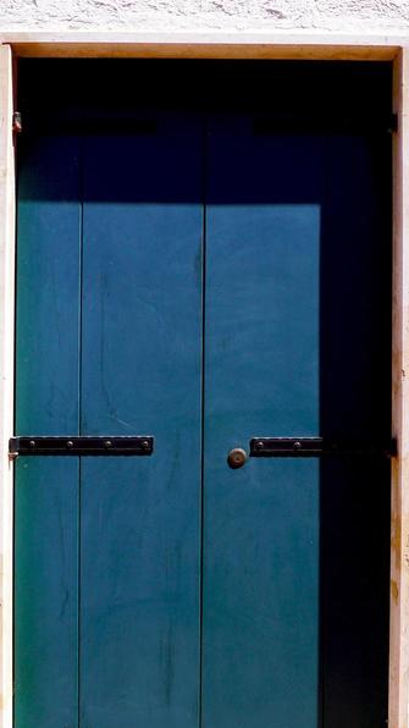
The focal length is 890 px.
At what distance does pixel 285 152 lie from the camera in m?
2.60

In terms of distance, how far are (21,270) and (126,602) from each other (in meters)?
0.98

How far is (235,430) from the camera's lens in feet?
8.24

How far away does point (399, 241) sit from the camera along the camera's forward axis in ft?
8.14

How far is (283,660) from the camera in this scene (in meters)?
2.46

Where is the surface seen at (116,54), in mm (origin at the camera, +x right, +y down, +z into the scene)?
(-241, -845, 2528)

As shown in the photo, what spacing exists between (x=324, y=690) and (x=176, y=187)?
58.6 inches

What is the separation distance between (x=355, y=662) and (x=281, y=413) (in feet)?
2.43

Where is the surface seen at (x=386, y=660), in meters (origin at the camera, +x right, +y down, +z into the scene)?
(0.52, 0.84, 2.47)

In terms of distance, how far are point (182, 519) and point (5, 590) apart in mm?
522

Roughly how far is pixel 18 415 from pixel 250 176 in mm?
946

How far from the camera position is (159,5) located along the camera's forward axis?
251cm

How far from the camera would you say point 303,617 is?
248cm

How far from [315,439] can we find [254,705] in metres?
0.77

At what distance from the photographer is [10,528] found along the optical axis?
2.44m

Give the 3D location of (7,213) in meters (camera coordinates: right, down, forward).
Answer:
(-0.53, -0.41, 2.46)

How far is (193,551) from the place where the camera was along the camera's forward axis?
248 cm

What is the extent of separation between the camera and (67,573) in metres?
2.47
